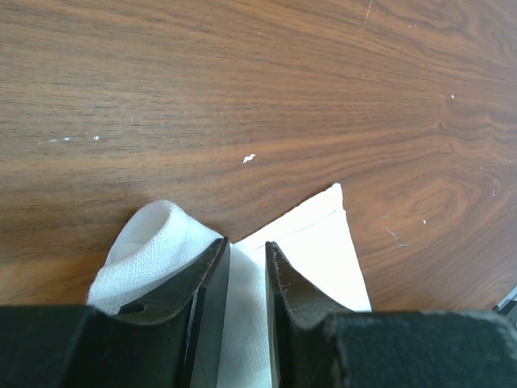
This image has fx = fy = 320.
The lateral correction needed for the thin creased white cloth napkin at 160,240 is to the left.
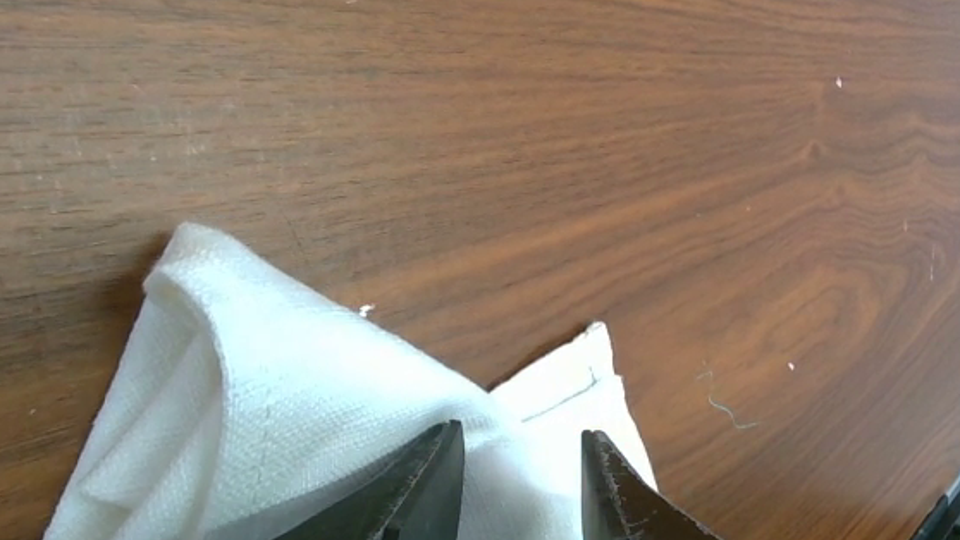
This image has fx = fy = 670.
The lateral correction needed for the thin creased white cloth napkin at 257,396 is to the left.
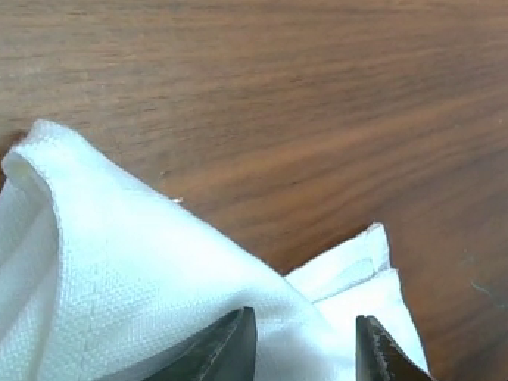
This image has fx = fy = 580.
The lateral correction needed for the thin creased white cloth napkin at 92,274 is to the left.
